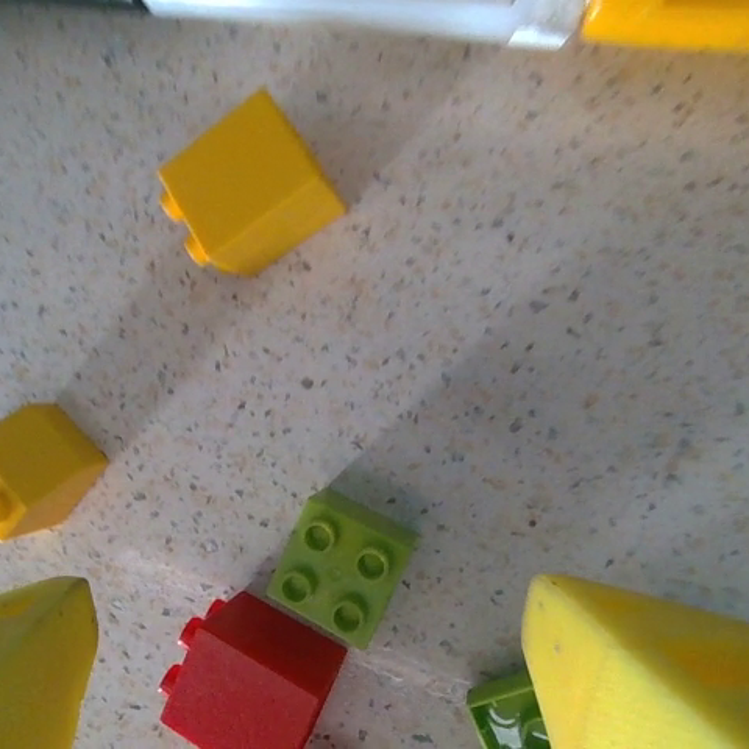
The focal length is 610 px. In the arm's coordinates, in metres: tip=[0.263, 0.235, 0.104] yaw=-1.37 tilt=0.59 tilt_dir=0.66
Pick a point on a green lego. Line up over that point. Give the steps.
Green lego: pixel (347, 554)
Going straight down, the gripper lands at: (389, 522)
Gap right in the picture ≈ -0.011 m
Gap up in the picture ≈ -0.009 m
Picture right, in the arm's axes = (cos(yaw), sin(yaw)) = (cos(-1.37), sin(-1.37)) = (0.199, -0.980)
Picture up, in the arm's axes = (-sin(yaw), cos(yaw)) = (0.980, 0.199)
Move = gap right × picture right + gap up × picture up = -0.011 × (0.199, -0.980) + (-0.009) × (0.980, 0.199) = (-0.011, 0.009) m
Goal = tip + move = (0.263, 0.235) + (-0.011, 0.009) = (0.252, 0.244) m
Distance to move = √((-0.011)² + 0.009²) = 0.014 m
Already lined up (within 0.02 m)? 0.014 < 0.02, so yes
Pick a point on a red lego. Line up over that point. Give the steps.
Red lego: pixel (250, 687)
Going straight down, the gripper lands at: (389, 522)
Gap right in the picture ≈ -0.035 m
Gap up in the picture ≈ -0.043 m
Picture right, in the arm's axes = (cos(yaw), sin(yaw)) = (cos(-1.37), sin(-1.37)) = (0.199, -0.980)
Picture up, in the arm's axes = (-sin(yaw), cos(yaw)) = (0.980, 0.199)
Move = gap right × picture right + gap up × picture up = -0.035 × (0.199, -0.980) + (-0.043) × (0.980, 0.199) = (-0.049, 0.026) m
Goal = tip + move = (0.263, 0.235) + (-0.049, 0.026) = (0.214, 0.261) m
Distance to move = √((-0.049)² + 0.026²) = 0.055 m
Already lined up (within 0.02 m)? 0.055 ≥ 0.02, so no
